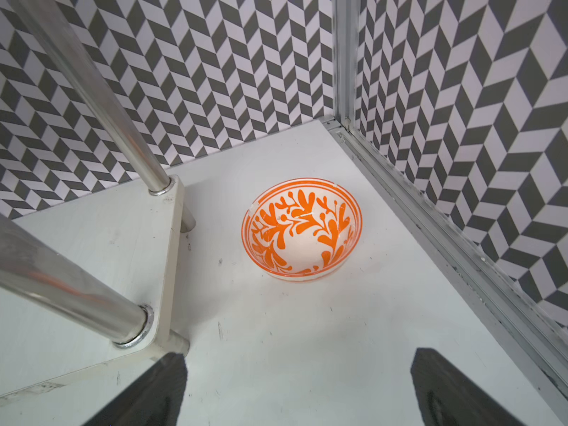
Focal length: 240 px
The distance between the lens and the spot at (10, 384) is 0.162 m.
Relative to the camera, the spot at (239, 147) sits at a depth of 0.444 m.
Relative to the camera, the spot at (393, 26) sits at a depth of 0.309 m.
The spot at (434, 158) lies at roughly 0.299 m from the camera.
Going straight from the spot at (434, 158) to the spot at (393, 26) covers 0.164 m.
